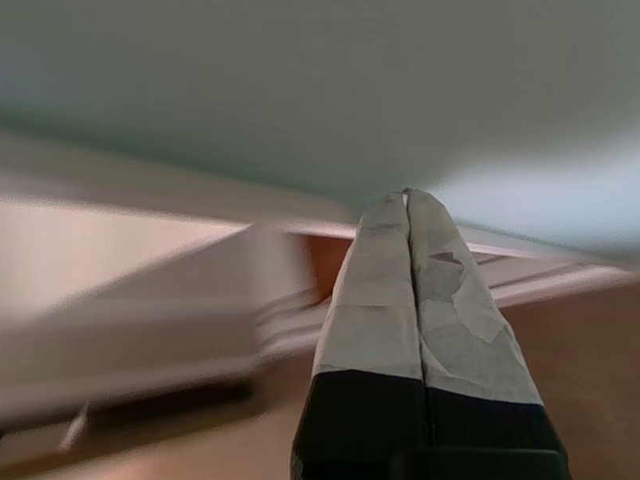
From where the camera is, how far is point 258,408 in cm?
114.1

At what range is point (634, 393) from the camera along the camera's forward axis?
0.712 meters

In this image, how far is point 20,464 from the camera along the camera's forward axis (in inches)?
30.56

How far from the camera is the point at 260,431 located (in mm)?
1134

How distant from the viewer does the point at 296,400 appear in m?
1.082

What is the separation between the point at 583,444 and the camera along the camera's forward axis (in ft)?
2.440

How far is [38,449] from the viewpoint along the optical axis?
2.654 ft

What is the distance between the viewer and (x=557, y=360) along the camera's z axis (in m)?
0.783

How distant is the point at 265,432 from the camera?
1127 mm
